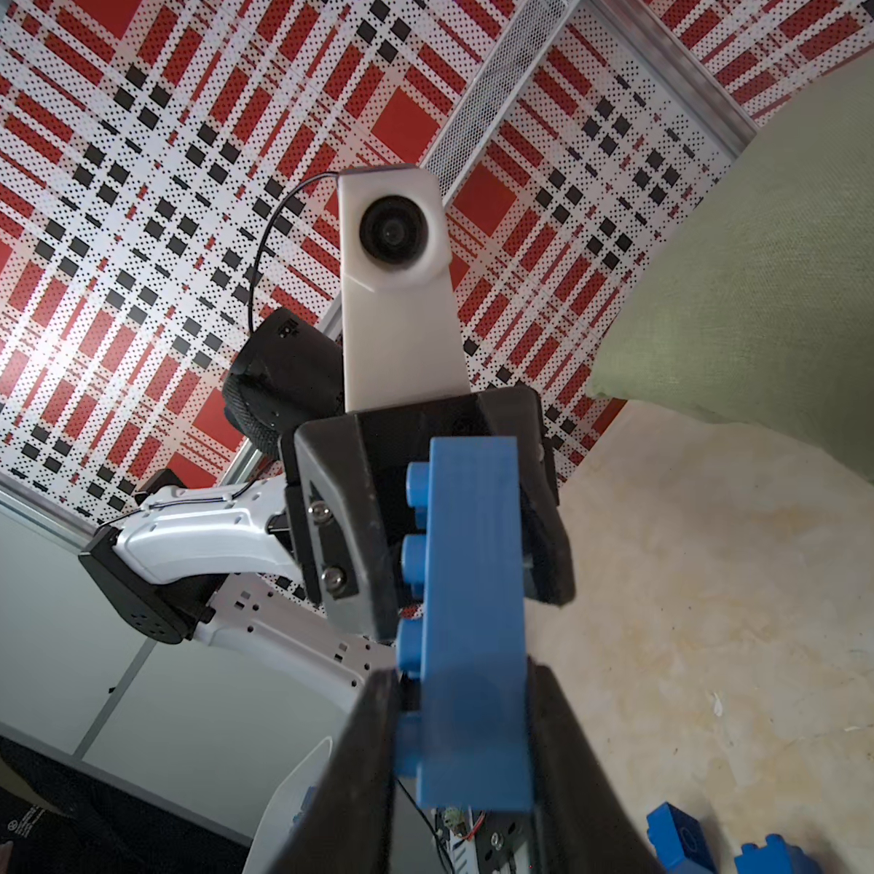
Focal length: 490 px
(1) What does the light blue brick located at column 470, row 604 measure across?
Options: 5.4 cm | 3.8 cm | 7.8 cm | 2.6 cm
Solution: 2.6 cm
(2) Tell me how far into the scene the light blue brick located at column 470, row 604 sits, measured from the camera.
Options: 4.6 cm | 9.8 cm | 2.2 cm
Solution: 9.8 cm
